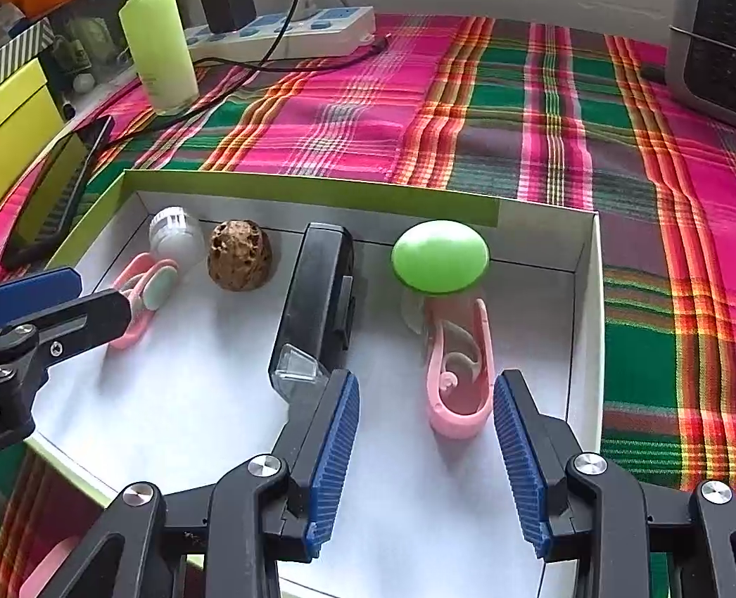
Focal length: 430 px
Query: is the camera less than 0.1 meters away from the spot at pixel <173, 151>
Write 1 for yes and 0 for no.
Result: 0
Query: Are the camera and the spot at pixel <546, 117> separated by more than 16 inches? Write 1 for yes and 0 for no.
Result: 0
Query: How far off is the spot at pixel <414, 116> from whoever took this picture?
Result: 254 millimeters.
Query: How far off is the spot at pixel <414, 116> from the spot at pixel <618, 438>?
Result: 216 millimeters.
